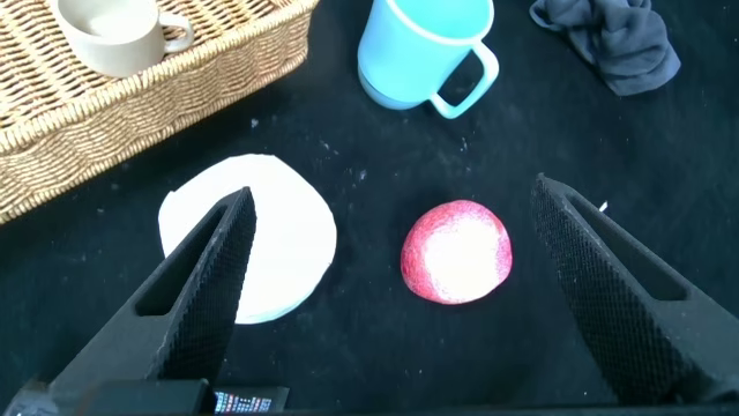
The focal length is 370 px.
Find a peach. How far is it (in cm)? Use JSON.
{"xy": [457, 251], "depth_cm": 22.5}
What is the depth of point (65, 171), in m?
0.217
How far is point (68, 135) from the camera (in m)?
0.196
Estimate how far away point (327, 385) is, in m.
0.236
